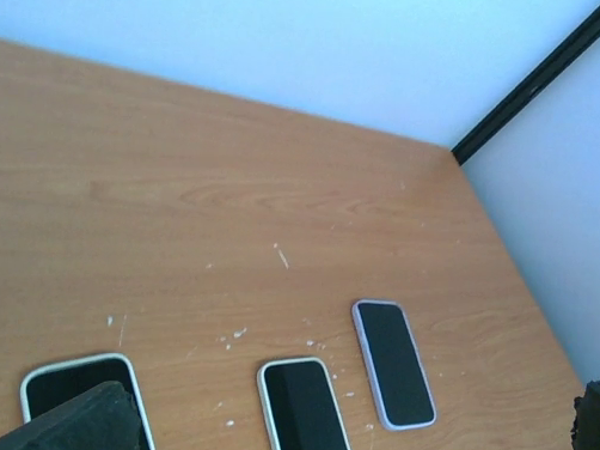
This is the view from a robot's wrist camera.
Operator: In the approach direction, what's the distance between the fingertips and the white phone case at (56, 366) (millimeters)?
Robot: Approximately 200 mm
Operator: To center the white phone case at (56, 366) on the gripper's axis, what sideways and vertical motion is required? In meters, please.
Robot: Left 0.222 m, then down 0.160 m
